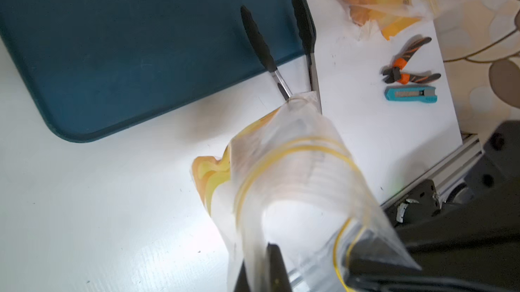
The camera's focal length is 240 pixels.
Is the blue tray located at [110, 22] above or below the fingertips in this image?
above
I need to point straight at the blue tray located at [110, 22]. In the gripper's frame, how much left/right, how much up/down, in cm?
18.1cm left / 6.1cm up
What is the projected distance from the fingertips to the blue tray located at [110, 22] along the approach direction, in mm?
237mm
